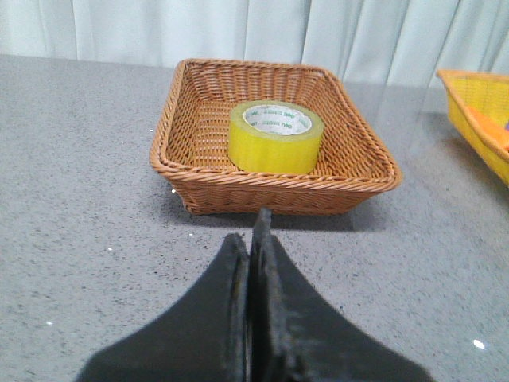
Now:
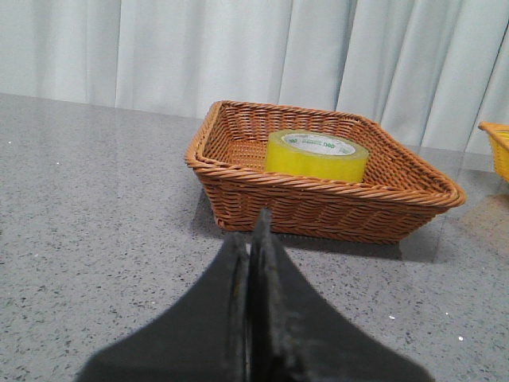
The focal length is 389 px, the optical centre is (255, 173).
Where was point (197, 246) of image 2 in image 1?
[168, 235]
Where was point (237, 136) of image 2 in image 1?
[204, 96]
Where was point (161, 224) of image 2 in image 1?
[134, 213]
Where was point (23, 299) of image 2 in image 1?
[20, 306]
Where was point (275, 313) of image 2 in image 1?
on the gripper
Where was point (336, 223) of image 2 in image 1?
[290, 203]
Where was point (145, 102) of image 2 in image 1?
[108, 53]
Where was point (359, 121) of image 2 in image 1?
[322, 74]
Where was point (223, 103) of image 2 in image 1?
[188, 63]
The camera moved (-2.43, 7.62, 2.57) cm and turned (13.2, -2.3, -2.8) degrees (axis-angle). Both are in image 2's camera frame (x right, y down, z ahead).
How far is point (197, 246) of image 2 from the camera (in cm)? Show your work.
In image 1: (168, 235)
Lens distortion: small
Without the rotation = (168, 235) rotated by (-13.2, 2.3, 2.8) degrees = (174, 327)
Shift in y = 327 − 246 = 81 px
Pixels from centre = 327 − 173 = 154 px
Depth = (focal length × move down − pixels from centre × move ahead) ÷ shift = (389 × 7.62 − 154 × 2.57) ÷ 81 = (2964.18 − 395.78) ÷ 81 = 2568.4 ÷ 81 = 31.7 cm
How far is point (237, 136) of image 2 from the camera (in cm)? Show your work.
In image 1: (204, 96)
Lens distortion: small
Without the rotation = (204, 96) rotated by (-13.2, 2.3, 2.8) degrees = (222, 185)
Shift in y = 185 − 136 = 49 px
Pixels from centre = 185 − 173 = 12 px
Depth = (focal length × move down − pixels from centre × move ahead) ÷ shift = (389 × 7.62 − 12 × 2.57) ÷ 49 = (2964.18 − 30.84) ÷ 49 = 2933.34 ÷ 49 = 59.9 cm
